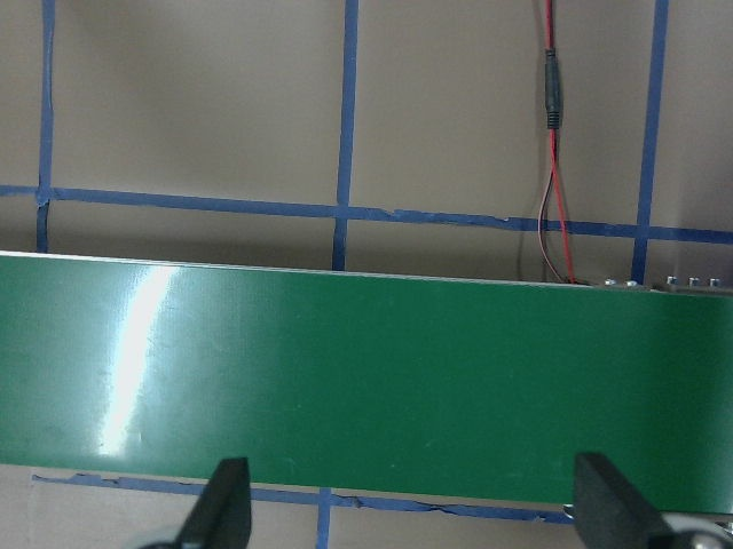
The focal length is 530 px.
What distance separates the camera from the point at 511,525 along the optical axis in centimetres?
44.4

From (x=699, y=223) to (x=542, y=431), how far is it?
21.0 centimetres

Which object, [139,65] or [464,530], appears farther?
[464,530]

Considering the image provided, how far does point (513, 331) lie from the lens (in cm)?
35.6

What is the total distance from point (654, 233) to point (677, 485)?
185 millimetres

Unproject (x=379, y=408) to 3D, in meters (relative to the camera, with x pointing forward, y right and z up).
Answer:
(0.363, 0.008, -0.091)

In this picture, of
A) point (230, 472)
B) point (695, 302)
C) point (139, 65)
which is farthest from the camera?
point (139, 65)

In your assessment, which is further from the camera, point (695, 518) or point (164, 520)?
point (164, 520)

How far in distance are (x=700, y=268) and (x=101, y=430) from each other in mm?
464

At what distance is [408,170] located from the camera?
1.373ft

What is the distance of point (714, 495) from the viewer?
357mm

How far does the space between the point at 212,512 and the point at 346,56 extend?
370mm

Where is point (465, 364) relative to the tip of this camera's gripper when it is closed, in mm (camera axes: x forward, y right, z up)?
(198, 54, -2)

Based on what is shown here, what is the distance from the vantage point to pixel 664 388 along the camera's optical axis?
35.5 cm

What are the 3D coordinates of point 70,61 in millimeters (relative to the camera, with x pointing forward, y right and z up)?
(419, -235, 171)

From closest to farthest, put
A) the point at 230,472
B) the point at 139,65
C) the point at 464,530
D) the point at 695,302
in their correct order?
1. the point at 230,472
2. the point at 695,302
3. the point at 139,65
4. the point at 464,530

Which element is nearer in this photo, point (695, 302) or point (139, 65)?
point (695, 302)

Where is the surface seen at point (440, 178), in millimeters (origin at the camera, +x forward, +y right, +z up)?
(418, 57, 77)

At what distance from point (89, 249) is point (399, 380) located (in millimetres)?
275

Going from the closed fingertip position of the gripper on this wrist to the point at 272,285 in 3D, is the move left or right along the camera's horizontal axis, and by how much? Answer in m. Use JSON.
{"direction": "left", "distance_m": 0.077}

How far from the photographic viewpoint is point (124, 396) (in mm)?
369

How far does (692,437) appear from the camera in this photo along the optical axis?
0.356 metres

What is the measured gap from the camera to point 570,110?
1.343 ft

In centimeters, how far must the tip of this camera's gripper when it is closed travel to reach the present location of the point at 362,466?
21.7

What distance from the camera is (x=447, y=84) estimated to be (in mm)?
410

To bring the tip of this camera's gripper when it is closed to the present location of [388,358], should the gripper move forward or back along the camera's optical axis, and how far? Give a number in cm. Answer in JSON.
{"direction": "forward", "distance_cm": 20.0}

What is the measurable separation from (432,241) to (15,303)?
0.304 meters
